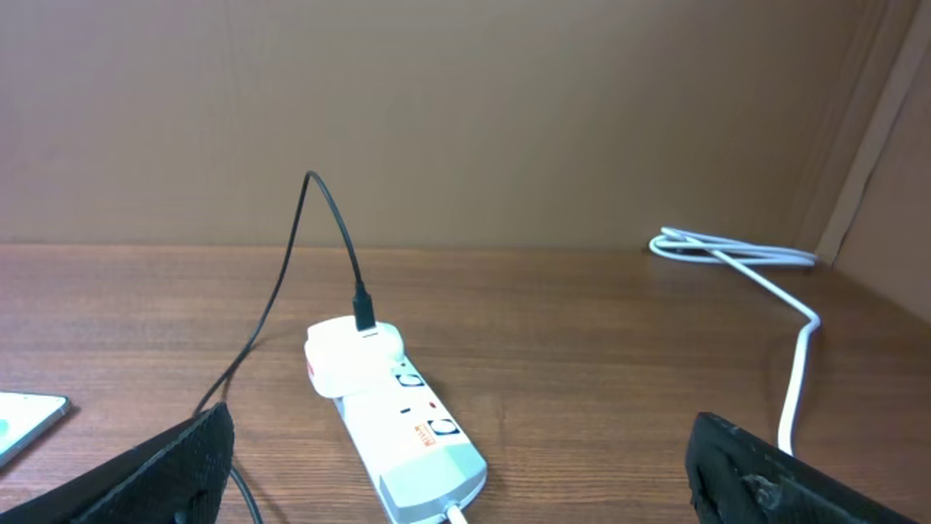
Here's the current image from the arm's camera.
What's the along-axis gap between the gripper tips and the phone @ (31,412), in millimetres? Close to 188 mm.
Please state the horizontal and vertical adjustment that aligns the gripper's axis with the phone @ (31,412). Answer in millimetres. Shift 312 mm to the left and 169 mm down.
